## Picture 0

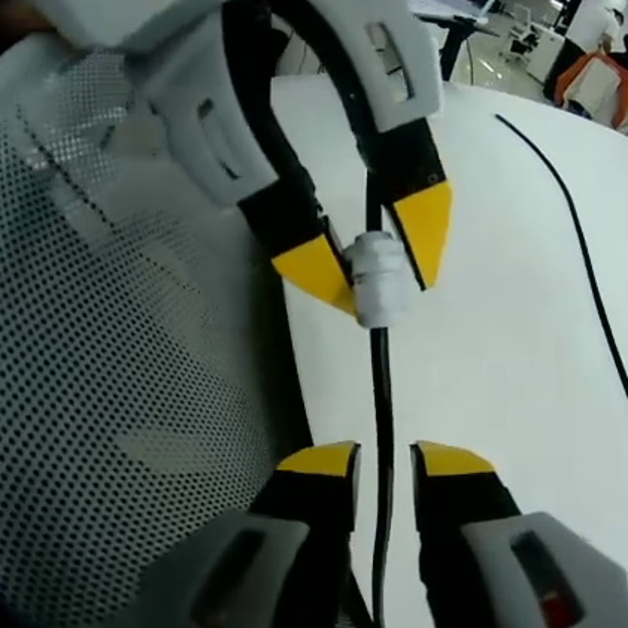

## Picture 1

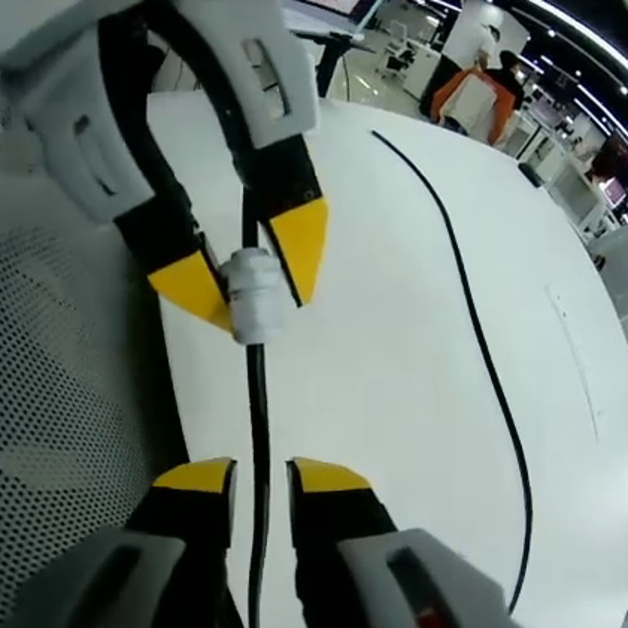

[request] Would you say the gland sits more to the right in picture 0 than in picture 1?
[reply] Yes.
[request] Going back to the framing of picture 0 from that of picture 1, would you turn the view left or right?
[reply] Left.
